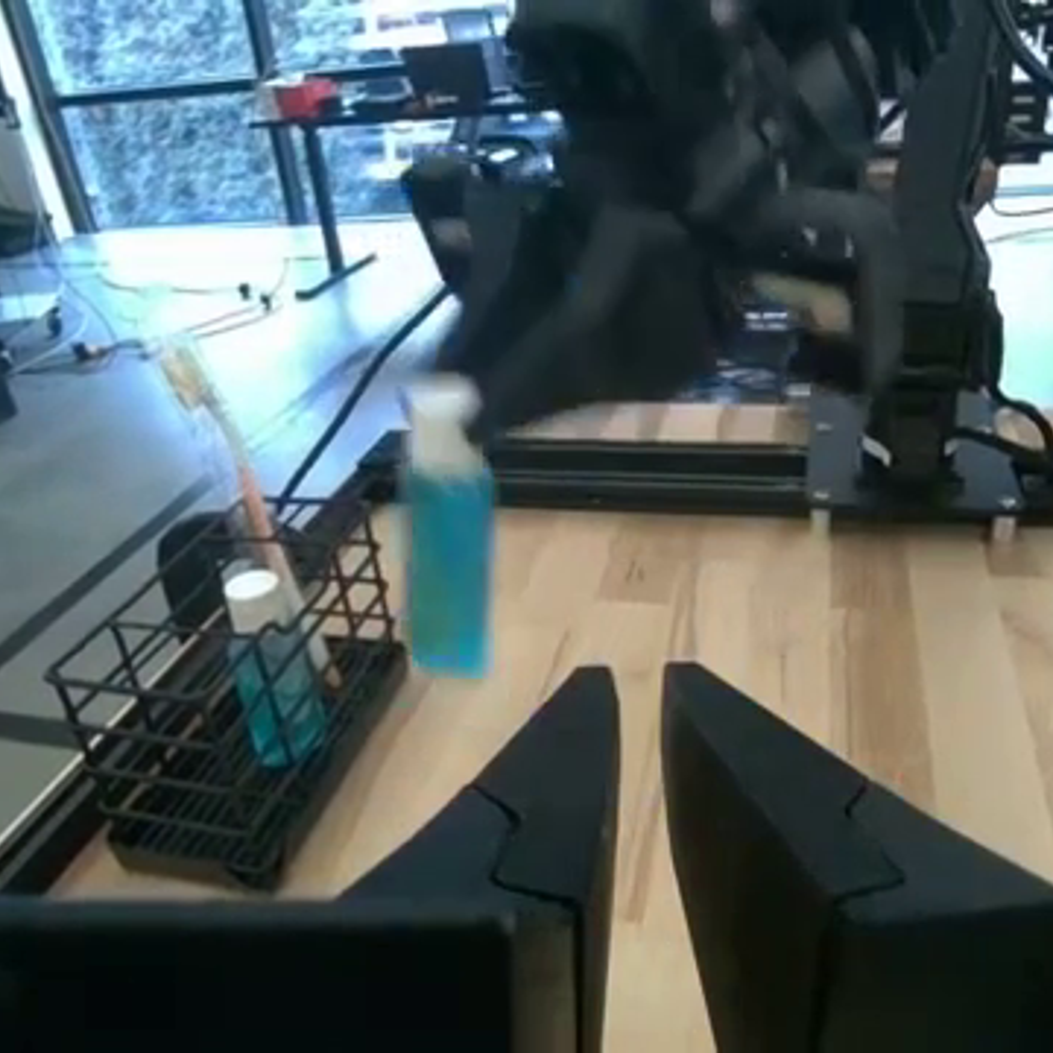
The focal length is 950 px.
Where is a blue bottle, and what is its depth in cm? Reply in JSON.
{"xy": [448, 548], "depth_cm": 28.1}
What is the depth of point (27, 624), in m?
2.201
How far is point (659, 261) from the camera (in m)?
0.274
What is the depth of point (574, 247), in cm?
30.7
